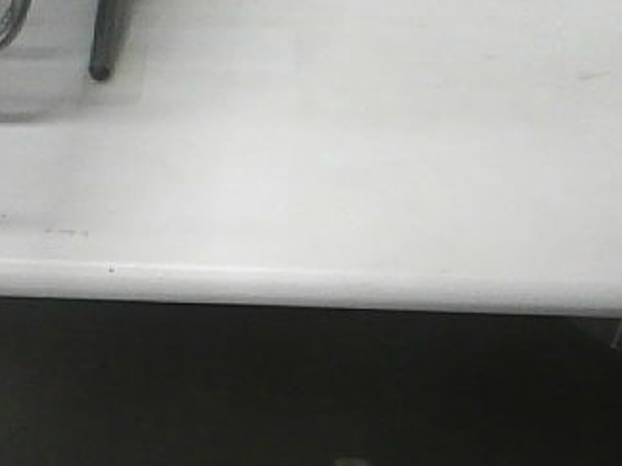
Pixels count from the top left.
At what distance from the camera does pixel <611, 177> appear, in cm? 44cm
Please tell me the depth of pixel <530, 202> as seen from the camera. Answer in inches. 17in
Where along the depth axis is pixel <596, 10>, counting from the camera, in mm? 504mm
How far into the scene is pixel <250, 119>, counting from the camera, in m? 0.47m
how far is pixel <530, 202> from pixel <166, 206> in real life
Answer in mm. 169mm
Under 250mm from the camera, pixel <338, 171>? no
